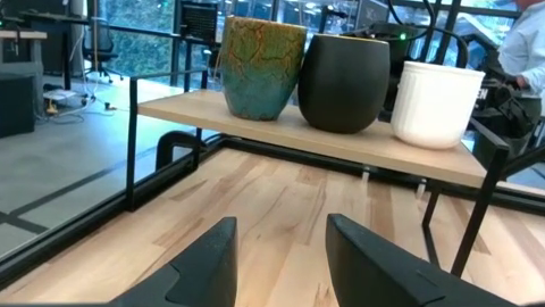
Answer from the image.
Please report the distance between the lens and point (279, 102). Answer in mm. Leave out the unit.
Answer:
449
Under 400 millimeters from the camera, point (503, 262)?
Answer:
No.
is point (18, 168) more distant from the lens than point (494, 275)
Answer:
Yes.
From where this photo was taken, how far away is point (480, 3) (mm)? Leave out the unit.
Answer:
3534
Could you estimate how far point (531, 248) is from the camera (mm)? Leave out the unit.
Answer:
573
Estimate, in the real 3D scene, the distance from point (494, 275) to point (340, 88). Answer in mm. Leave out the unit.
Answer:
318
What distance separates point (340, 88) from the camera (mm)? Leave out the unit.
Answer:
415
